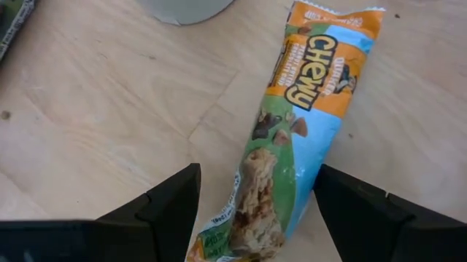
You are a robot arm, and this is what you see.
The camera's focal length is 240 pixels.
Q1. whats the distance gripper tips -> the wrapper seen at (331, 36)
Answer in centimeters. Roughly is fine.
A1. Approximately 7 cm

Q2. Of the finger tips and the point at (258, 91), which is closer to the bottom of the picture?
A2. The finger tips

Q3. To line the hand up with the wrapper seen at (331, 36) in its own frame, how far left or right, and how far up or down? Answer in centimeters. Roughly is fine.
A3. Right: 3 cm and up: 6 cm

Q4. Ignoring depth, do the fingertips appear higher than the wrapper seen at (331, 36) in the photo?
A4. No

